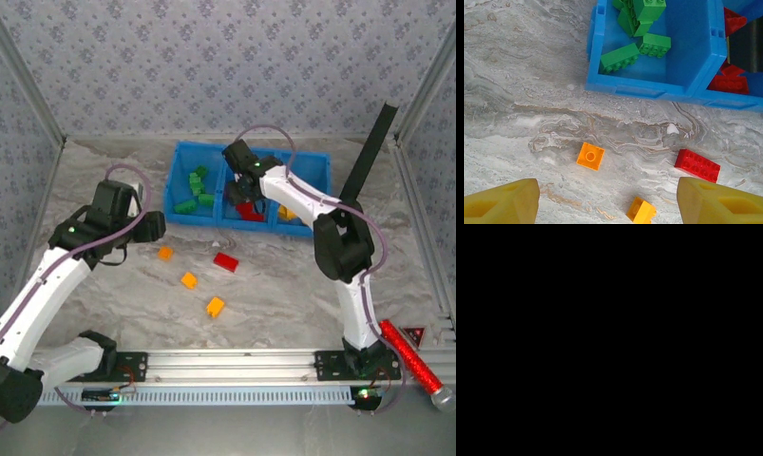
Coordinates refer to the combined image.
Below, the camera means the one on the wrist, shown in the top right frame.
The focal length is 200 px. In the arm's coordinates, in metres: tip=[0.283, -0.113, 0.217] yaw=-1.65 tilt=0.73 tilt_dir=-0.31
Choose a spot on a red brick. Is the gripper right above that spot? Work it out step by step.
Red brick: pixel (696, 165)
Going straight down, the gripper lands at: (579, 173)
Error right in the image ~ 0.177 m
Error up in the image ~ 0.012 m
Image right, in the arm's axes = (cos(yaw), sin(yaw)) = (cos(-1.65), sin(-1.65)) = (-0.079, -0.997)
Image up, in the arm's axes = (-sin(yaw), cos(yaw)) = (0.997, -0.079)
Move = error right * image right + error up * image up = 0.177 * (-0.079, -0.997) + 0.012 * (0.997, -0.079) = (-0.002, -0.177) m
Target = tip + move = (0.283, -0.113) + (-0.002, -0.177) = (0.281, -0.290) m
Length of the move = sqrt((-0.002)**2 + (-0.177)**2) = 0.177 m
Lined up (within 0.02 m)? 0.177 >= 0.02, so no
